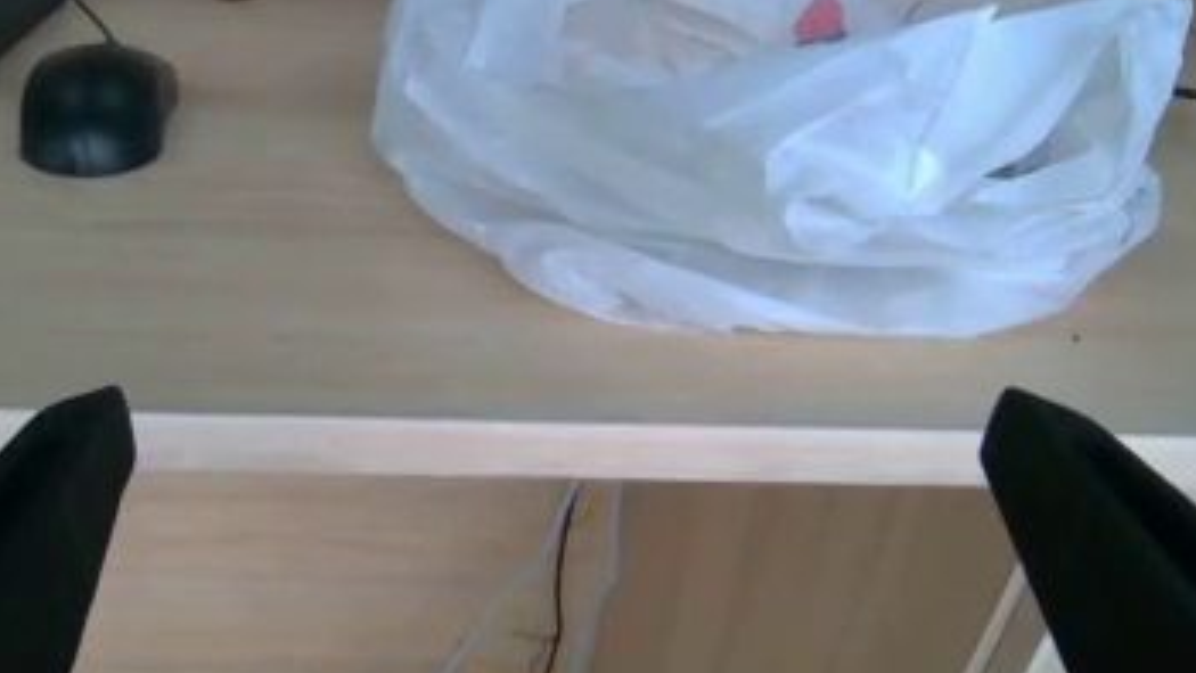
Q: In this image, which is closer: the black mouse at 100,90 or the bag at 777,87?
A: That's the bag.
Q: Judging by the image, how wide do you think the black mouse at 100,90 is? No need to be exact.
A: About 53 millimetres.
